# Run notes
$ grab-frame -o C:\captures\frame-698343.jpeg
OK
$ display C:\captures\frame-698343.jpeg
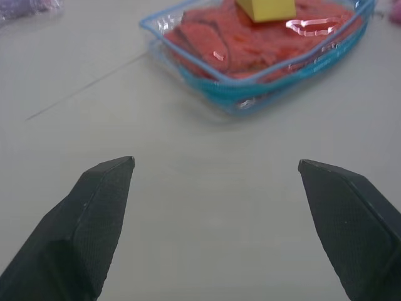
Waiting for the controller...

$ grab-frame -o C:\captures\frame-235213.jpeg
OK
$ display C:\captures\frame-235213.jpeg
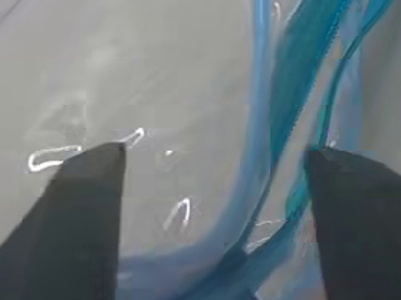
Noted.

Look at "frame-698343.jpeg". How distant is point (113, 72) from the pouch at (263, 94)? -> 21.3 centimetres
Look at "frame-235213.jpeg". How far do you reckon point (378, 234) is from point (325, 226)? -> 1.9 centimetres
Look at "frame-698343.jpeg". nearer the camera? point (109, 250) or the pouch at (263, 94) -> point (109, 250)
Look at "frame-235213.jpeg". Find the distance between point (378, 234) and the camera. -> 7.3 centimetres
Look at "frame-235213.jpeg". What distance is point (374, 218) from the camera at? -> 7.4 centimetres
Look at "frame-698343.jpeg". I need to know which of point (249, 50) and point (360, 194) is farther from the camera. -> point (249, 50)
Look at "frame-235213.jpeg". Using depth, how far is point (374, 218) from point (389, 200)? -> 0.4 centimetres
